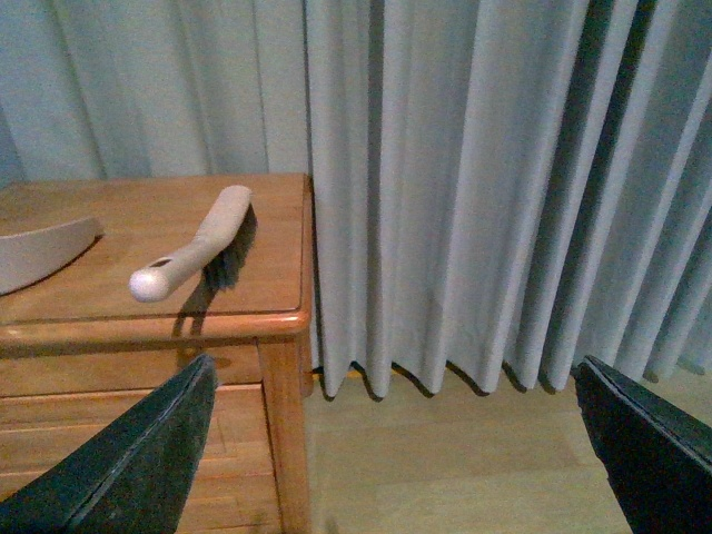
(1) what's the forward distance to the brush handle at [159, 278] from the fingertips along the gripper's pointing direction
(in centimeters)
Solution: approximately 17.4 cm
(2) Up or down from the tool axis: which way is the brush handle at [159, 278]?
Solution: down
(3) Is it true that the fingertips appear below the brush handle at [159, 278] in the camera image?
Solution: yes
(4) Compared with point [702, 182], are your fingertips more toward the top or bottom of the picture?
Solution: bottom
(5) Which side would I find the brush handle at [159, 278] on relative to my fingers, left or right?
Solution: left
